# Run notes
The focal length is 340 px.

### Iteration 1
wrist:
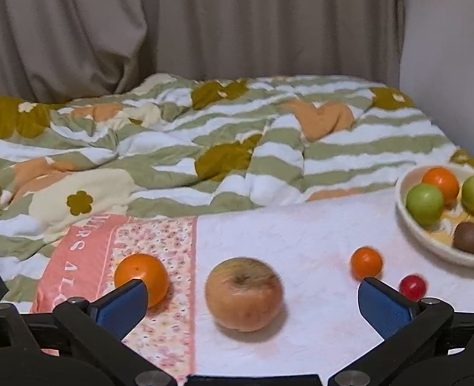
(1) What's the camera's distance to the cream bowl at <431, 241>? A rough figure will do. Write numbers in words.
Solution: thirteen inches
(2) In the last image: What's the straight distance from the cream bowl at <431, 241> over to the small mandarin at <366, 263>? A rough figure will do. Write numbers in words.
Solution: three inches
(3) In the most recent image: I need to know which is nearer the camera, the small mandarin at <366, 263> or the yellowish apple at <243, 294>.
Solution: the yellowish apple

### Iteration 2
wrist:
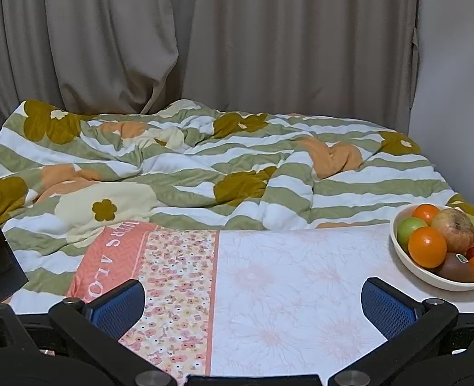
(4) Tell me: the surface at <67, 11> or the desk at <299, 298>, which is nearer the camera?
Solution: the desk at <299, 298>
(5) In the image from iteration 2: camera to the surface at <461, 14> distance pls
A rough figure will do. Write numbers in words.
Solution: thirty-seven inches
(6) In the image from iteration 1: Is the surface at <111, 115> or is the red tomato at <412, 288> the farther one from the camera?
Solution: the surface at <111, 115>
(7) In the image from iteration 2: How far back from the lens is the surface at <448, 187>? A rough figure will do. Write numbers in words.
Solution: thirty-seven inches
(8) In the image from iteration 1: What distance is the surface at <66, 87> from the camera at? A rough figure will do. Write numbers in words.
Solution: fifty inches
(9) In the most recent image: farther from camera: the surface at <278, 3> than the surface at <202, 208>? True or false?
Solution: true
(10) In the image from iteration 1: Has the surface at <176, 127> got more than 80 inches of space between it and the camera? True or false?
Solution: false
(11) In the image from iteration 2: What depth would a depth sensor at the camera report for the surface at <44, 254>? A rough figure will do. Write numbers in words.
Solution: twenty-nine inches
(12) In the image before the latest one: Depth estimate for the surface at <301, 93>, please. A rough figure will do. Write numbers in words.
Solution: forty-eight inches
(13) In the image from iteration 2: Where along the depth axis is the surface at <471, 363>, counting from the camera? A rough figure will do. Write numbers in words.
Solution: two inches
